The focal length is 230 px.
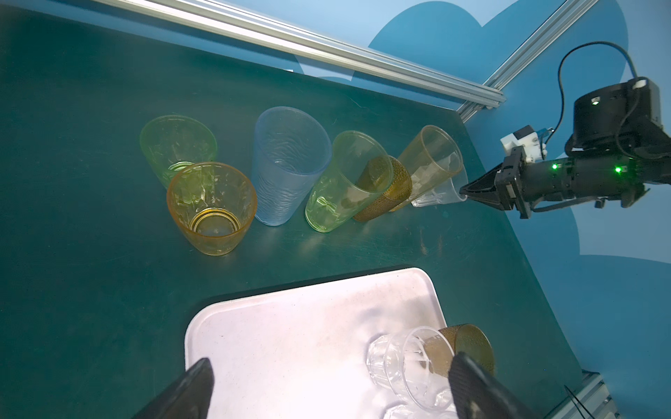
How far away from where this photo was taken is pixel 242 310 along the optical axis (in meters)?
0.292

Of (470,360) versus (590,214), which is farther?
(590,214)

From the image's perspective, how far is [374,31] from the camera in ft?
1.512

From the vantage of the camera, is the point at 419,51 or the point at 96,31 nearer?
the point at 96,31

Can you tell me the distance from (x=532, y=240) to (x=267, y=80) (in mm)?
724

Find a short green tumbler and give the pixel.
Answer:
(177, 145)

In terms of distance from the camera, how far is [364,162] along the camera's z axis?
0.309 m

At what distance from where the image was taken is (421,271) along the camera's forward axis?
1.387 feet

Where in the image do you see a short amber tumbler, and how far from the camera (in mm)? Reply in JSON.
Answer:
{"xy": [210, 207], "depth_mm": 308}

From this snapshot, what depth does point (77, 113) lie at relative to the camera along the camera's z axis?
297mm

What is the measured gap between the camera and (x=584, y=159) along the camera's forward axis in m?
0.304

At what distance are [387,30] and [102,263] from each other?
58.2 cm

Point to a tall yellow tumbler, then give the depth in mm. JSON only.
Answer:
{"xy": [428, 155], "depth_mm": 333}

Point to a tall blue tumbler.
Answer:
[287,163]

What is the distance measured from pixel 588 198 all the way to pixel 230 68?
57.9 centimetres

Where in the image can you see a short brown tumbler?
(386, 196)

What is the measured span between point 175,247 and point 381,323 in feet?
0.992

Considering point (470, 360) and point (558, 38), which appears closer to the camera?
point (470, 360)

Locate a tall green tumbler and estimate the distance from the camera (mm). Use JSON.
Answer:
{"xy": [345, 182], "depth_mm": 257}

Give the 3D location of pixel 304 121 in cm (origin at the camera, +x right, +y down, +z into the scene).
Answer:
(-2.9, -11.6, 26.5)

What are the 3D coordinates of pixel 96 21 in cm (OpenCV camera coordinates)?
(-34.3, -29.0, 34.6)

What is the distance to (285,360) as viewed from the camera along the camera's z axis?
292mm

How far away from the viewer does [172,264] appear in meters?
0.282
